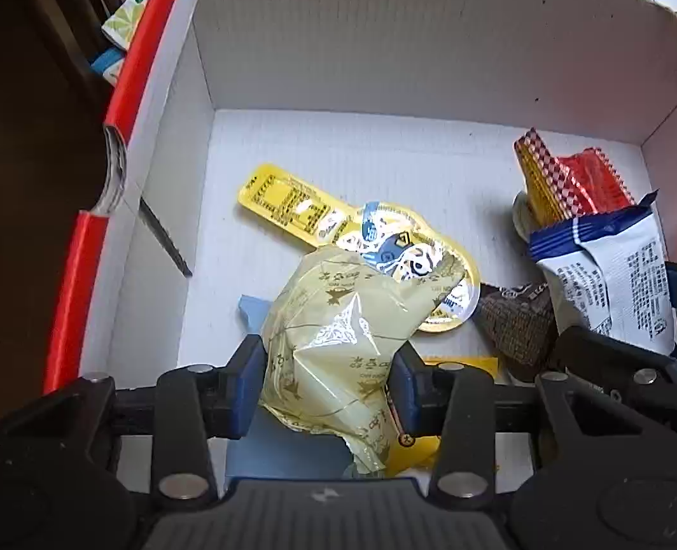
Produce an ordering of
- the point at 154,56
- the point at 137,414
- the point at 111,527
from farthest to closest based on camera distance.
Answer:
the point at 154,56
the point at 137,414
the point at 111,527

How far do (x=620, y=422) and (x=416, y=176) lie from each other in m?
0.183

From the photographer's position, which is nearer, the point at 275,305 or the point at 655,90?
the point at 275,305

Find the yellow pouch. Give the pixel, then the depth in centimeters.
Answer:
[348, 335], 13.3 centimeters

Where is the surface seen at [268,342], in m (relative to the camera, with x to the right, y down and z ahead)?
(-0.021, 0.021, 0.144)

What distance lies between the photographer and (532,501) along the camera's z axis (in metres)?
0.056

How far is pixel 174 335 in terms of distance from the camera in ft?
0.644

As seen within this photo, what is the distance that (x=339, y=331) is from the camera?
0.437 feet

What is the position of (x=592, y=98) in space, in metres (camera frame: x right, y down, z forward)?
(0.142, -0.094, 0.224)

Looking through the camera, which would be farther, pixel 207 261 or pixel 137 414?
pixel 207 261

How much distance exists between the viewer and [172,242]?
18.2 centimetres

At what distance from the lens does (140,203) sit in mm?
148

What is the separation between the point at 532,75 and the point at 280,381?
0.192 metres

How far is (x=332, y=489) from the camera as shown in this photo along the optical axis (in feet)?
0.204

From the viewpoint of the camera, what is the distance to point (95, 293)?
113mm

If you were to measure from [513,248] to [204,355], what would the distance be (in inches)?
6.24

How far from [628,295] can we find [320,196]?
141mm

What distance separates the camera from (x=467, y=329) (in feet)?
0.708
